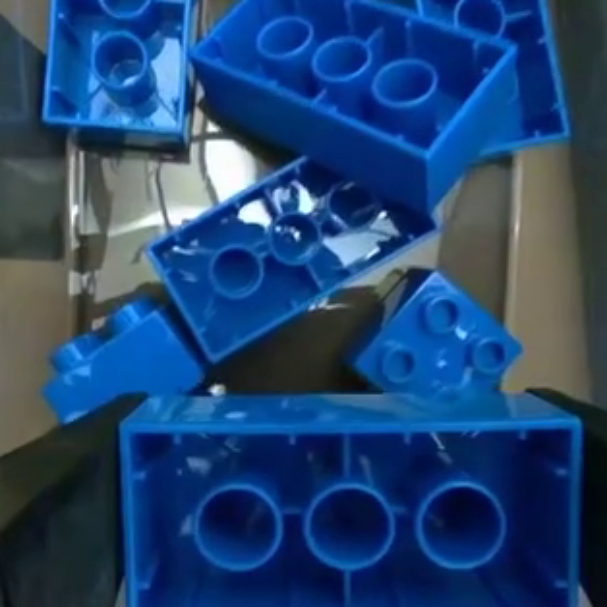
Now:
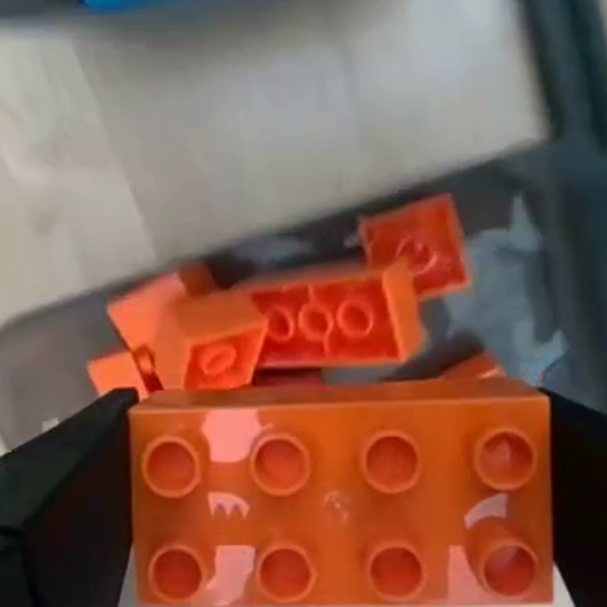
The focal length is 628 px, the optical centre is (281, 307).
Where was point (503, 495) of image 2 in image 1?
moved
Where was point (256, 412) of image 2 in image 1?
moved
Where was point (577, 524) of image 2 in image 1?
on the gripper
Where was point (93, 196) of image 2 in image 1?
out of view
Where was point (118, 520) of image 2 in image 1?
on the gripper
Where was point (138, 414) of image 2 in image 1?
on the gripper
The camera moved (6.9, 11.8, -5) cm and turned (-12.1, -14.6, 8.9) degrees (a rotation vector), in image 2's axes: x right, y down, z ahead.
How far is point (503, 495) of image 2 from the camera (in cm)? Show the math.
Same point in image 1: it moved, so can't triangulate
Estimated depth ≈ 8.8 cm
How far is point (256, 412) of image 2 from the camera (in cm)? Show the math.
Same point in image 1: it moved, so can't triangulate
Estimated depth ≈ 9.1 cm
